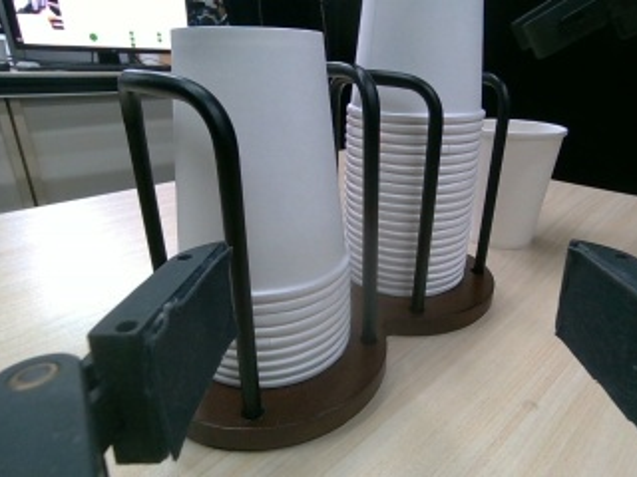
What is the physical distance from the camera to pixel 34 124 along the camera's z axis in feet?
4.614

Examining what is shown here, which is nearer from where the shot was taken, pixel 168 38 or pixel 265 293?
pixel 265 293

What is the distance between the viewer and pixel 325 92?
0.163m

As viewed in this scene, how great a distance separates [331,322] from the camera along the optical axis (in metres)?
0.181

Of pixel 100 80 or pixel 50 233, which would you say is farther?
pixel 100 80

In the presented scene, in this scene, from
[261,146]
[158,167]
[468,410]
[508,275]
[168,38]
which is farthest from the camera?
[168,38]

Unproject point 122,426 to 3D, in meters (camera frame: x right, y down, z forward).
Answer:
(-0.029, 0.028, 0.067)

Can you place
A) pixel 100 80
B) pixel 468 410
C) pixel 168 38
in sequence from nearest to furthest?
pixel 468 410 < pixel 100 80 < pixel 168 38

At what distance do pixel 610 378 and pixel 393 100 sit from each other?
163mm

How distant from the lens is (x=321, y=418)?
0.165 meters

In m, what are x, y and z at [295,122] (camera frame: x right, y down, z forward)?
(-0.008, -0.040, 0.151)

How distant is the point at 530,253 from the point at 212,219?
0.255m

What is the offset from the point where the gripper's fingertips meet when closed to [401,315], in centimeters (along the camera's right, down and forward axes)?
(2.5, 3.3, 11.4)

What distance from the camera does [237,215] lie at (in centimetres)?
13.0

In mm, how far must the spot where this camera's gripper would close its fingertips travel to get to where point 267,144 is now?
64

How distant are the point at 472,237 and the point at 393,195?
0.159m

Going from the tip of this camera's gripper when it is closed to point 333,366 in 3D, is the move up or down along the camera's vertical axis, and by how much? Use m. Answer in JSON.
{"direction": "down", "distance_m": 0.048}

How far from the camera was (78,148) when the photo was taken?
1.502m

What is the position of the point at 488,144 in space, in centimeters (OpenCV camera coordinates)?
(12.1, -6.7, 29.8)

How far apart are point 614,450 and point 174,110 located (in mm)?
207

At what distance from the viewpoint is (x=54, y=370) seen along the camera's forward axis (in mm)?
64

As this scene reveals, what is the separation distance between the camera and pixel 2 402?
58 mm

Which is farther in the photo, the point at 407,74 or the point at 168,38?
the point at 168,38

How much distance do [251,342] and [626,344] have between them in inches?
4.44

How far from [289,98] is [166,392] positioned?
0.351ft

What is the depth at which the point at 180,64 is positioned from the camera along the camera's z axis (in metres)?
0.147

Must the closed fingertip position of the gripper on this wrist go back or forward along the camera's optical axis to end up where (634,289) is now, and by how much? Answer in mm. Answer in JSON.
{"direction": "back", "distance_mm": 46}
